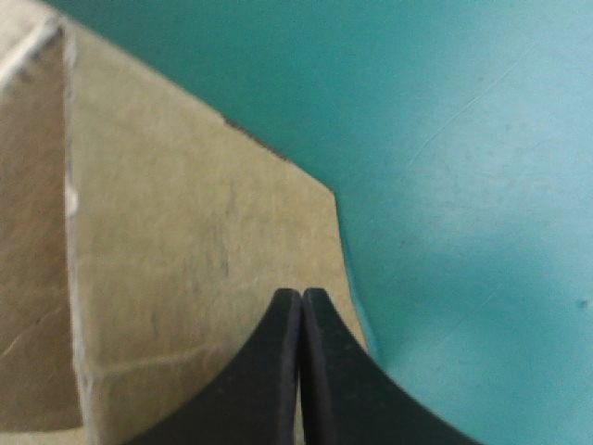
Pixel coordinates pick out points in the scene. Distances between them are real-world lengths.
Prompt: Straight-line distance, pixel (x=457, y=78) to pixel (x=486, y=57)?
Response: Around 16 millimeters, point to point.

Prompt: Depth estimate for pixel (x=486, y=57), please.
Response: Roughly 233 millimeters.

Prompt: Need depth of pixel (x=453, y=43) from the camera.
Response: Maybe 240 millimeters.

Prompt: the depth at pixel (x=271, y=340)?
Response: Roughly 90 millimeters.

